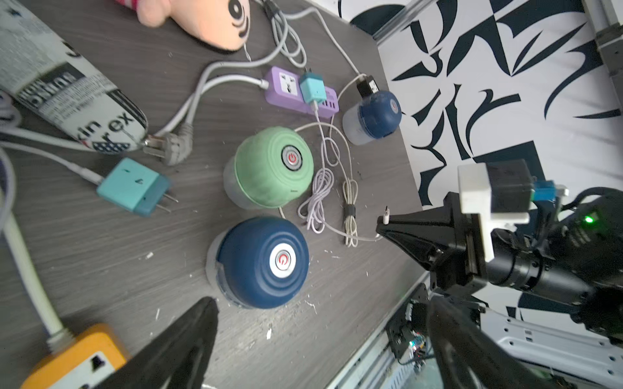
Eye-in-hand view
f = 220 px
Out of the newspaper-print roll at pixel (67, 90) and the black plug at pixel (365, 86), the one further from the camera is the black plug.
